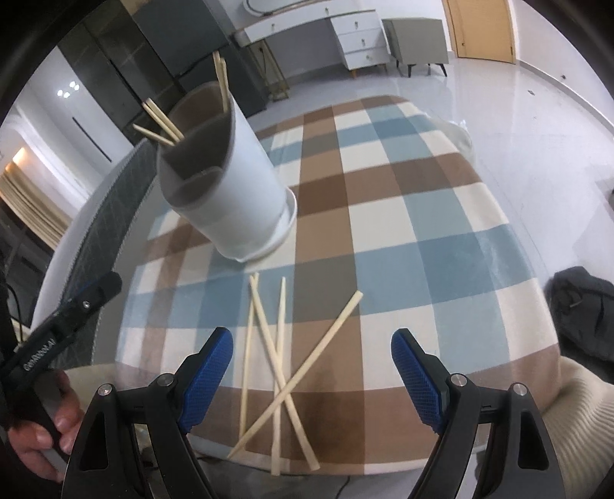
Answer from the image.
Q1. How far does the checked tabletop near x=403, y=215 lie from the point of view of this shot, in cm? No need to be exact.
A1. 23 centimetres.

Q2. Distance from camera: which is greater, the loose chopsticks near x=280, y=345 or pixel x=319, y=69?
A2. Pixel x=319, y=69.

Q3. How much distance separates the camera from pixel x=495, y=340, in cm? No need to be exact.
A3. 14 centimetres.

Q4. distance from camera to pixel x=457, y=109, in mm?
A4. 830 millimetres.

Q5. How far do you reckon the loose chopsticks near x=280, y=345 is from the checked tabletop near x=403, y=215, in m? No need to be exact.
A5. 0.18 metres.

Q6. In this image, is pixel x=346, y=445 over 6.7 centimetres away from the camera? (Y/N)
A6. Y.

